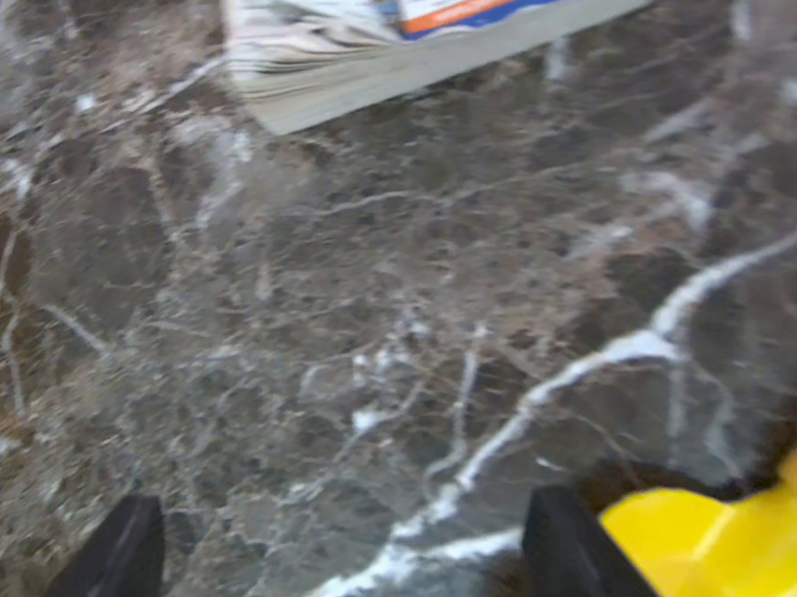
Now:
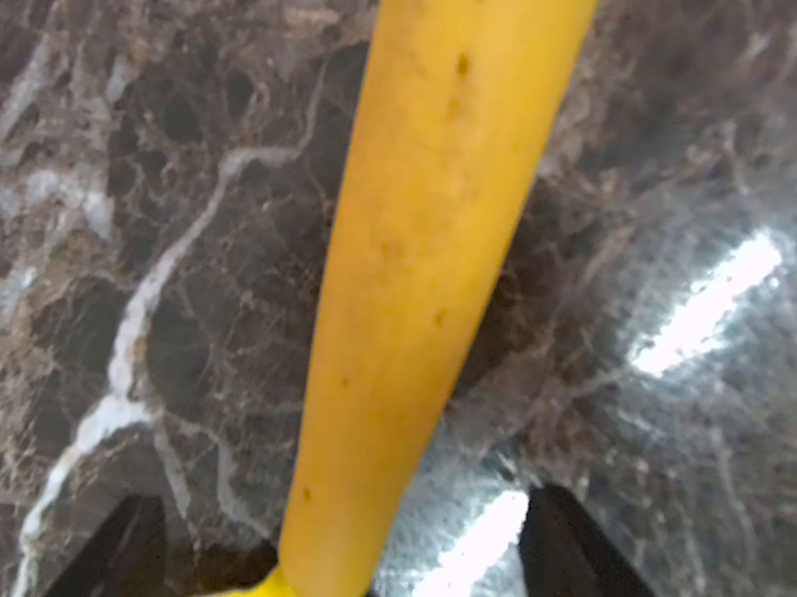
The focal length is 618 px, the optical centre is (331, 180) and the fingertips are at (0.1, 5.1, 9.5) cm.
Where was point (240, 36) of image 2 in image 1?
out of view
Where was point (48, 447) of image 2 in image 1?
[579, 346]
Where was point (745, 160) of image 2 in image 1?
out of view
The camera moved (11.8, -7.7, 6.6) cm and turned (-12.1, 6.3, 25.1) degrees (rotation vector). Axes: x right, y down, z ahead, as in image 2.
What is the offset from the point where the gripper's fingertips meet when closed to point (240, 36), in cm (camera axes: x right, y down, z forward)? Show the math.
In image 1: out of view, so can't triangulate
Depth: about 10.8 cm
Right of the camera = (x - centre x) * depth / focal length = (240 - 331) * 10.8 / 618 = -1.6 cm
Down from the camera = (y - centre y) * depth / focal length = (36 - 180) * 10.8 / 618 = -2.5 cm
From the fingertips = (right, down, depth) - fingertips = (-1.6, -2.5, 10.8) - (0.1, 5.1, 9.5) = (-1.7, -7.6, 1.3) cm
If I closed now, would that point be between the fingertips? no
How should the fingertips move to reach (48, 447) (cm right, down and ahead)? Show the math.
In image 1: (579, 346)
Lens distortion: small
Corrected for the turn = (579, 346) rotated by (12.1, -6.3, -25.1) degrees = (518, 113)
Disparity in x = 518 - 48 = 470 px
Pixels from centre = 518 - 331 = 187 px
Depth = (focal length * move right - pixels from centre * move ahead) / disparity = (618 * 11.8 - 187 * 6.6) / 470 = (7292.4 - 1234.2) / 470 = 6058.2 / 470 = 12.9 cm
Right of the camera: about -5.9 cm
Down from the camera: about 5.2 cm
From the fingertips = (right, down, depth) - fingertips = (-5.9, 5.2, 12.9) - (0.1, 5.1, 9.5) = (-6.0, 0.1, 3.4) cm
If I closed now, would that point be between the fingertips? no
